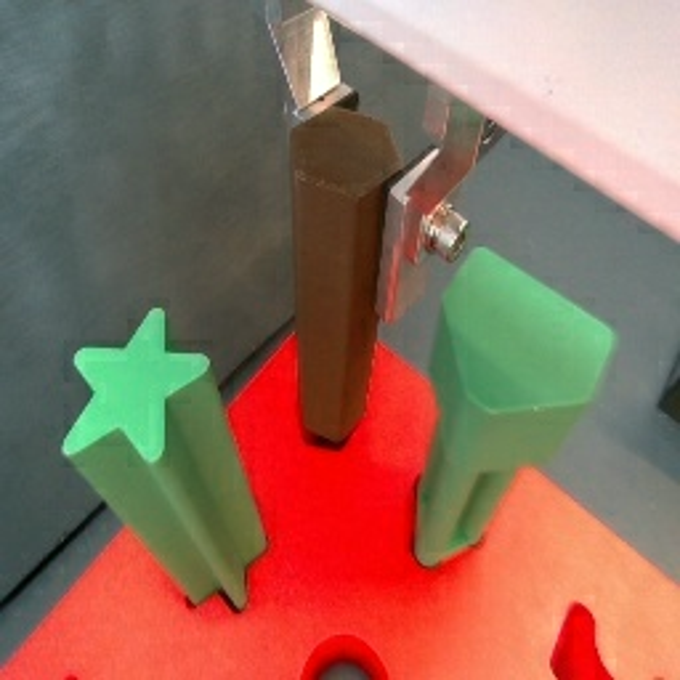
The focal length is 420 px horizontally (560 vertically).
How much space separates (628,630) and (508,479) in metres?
0.080

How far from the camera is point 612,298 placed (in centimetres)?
31.1

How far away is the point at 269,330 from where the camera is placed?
0.949ft

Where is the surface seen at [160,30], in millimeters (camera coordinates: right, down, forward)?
(-104, -142, 250)

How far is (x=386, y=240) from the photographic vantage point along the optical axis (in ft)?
0.414

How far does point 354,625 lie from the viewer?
167 mm

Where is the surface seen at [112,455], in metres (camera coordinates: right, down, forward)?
(-0.052, 0.020, 0.099)

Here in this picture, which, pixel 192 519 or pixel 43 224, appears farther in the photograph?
pixel 43 224

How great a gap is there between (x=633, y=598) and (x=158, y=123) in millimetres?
301

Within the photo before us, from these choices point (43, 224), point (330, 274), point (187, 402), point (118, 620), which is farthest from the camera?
point (43, 224)

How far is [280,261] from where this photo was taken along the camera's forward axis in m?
0.293

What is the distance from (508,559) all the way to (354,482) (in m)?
0.071

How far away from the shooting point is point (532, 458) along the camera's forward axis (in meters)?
0.111

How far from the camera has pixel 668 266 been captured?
0.326m

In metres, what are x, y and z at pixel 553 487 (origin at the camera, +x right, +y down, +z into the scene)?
(0.103, 0.050, 0.191)

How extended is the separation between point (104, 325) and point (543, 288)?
8.87 inches

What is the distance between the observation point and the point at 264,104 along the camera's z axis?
11.22 inches

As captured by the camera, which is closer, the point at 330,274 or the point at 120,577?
the point at 330,274

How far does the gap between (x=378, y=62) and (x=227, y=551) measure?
0.994 ft

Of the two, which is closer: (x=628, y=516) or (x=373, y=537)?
(x=373, y=537)

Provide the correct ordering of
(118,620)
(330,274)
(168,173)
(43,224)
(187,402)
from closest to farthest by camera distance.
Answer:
(187,402) → (330,274) → (118,620) → (43,224) → (168,173)

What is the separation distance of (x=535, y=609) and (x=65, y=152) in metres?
0.285

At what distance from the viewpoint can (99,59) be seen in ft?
0.766
